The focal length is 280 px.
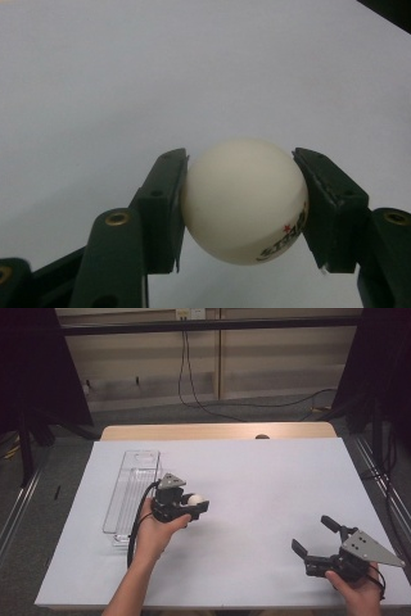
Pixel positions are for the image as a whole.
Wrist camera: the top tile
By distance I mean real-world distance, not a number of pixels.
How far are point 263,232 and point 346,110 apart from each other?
0.247 metres

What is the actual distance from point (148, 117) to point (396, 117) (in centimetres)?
24.9

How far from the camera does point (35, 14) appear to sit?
262 mm

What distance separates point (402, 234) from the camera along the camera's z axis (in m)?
0.053

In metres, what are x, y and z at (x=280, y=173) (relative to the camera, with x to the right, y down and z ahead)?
(0.019, 0.005, 0.070)

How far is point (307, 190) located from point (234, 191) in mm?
22

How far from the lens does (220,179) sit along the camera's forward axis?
0.070 m

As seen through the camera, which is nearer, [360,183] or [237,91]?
[360,183]

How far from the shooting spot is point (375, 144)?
25.1 centimetres

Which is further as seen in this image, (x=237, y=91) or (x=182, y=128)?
(x=237, y=91)

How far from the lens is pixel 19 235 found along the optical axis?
153 millimetres

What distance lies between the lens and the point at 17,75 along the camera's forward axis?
217 millimetres

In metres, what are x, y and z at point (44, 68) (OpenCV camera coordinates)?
(-0.129, -0.069, 0.226)

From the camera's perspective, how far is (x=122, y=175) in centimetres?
18.5

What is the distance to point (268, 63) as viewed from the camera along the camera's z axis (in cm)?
29.0

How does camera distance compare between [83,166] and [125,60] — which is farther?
[125,60]

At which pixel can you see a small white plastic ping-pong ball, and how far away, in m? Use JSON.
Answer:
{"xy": [243, 198], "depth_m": 0.067}
